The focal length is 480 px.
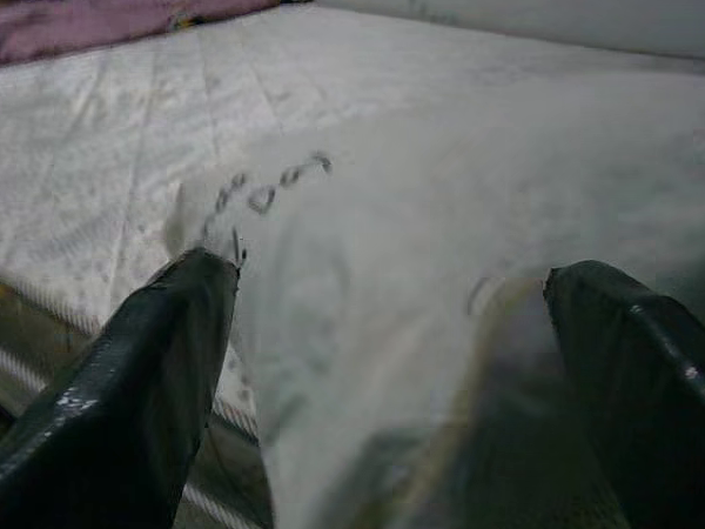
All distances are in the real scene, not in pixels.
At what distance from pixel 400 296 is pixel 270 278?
0.272ft

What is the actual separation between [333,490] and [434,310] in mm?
74

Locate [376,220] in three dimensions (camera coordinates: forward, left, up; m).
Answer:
(0.239, -0.012, 0.022)

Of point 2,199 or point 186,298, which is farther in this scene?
point 2,199

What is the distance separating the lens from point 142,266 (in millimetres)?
434

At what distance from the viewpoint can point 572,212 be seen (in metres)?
0.235

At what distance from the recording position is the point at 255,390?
0.234 m

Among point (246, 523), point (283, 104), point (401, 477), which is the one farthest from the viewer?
point (283, 104)

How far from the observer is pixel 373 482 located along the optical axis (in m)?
0.159

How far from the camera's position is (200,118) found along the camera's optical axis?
72.5 cm

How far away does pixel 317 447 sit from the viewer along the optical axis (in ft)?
0.595

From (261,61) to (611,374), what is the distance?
1.033 metres

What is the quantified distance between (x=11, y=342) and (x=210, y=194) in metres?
0.224

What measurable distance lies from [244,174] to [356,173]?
0.089 m

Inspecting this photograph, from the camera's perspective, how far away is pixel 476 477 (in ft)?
0.521

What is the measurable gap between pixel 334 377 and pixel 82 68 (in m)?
0.977

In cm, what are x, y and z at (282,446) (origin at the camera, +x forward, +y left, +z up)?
(20.1, 2.9, -7.5)

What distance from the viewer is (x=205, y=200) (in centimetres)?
33.0

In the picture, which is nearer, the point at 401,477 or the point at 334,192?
the point at 401,477

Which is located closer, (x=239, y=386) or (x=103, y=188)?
(x=239, y=386)

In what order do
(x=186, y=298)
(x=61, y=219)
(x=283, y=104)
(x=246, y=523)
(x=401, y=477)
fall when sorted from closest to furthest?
(x=186, y=298)
(x=401, y=477)
(x=246, y=523)
(x=61, y=219)
(x=283, y=104)

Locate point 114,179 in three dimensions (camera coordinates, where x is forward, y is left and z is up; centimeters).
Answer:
(56.4, 28.0, 10.0)

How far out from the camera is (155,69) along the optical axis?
917mm
